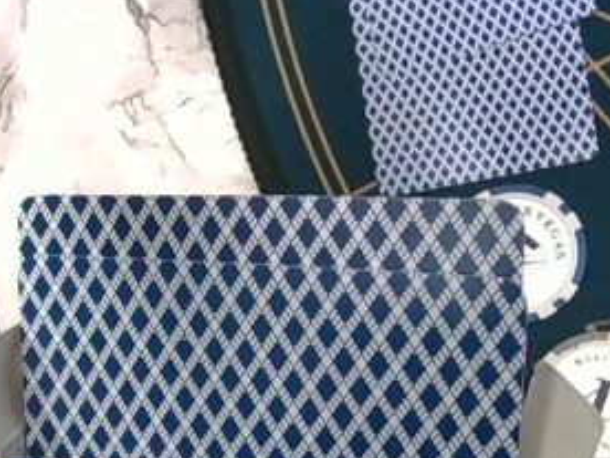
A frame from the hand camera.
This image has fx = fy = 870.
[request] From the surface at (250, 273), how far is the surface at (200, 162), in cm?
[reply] 18.4
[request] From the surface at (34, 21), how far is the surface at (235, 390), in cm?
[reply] 23.2
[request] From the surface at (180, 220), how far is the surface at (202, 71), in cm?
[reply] 18.7
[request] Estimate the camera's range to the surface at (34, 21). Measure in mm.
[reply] 298
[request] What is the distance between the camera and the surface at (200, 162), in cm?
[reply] 28.0
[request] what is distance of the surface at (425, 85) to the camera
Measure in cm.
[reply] 26.1
